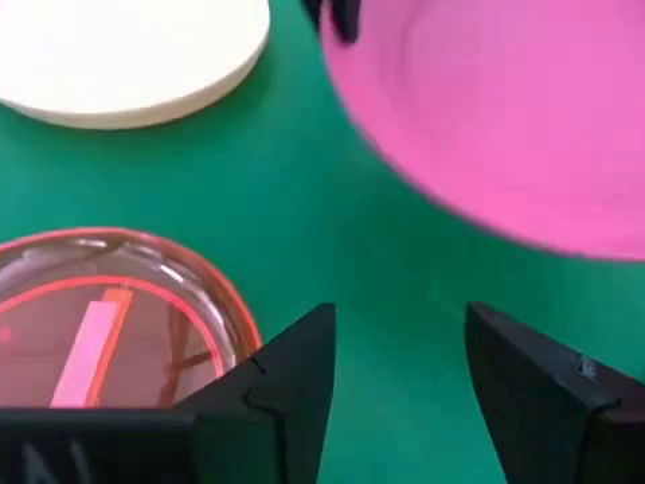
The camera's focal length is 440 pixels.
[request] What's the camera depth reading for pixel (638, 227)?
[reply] 14.1 centimeters.
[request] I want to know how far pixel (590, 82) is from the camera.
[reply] 17.4 centimeters.
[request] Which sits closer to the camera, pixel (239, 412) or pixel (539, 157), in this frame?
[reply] Pixel (239, 412).
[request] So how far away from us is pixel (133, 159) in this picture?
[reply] 25.1 centimeters.
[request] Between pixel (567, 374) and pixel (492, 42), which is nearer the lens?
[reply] Pixel (567, 374).
